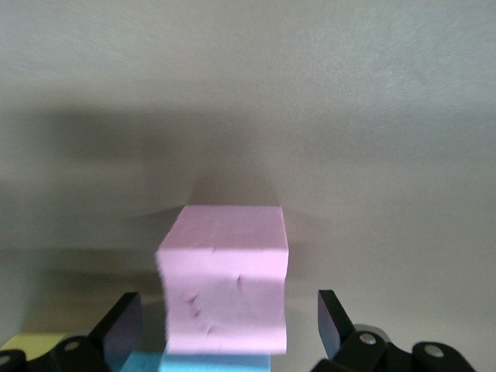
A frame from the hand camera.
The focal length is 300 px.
Along the viewing direction, how far away is the pink block?
A. 134 millimetres B. 204 millimetres C. 88 millimetres D. 57 millimetres
=> A. 134 millimetres
Edge to edge, how wide is the pink block?
A. 56 millimetres B. 12 millimetres C. 120 millimetres D. 26 millimetres
=> A. 56 millimetres
Roughly how long would you say the pink block is?
A. 38 millimetres B. 82 millimetres C. 18 millimetres
=> B. 82 millimetres
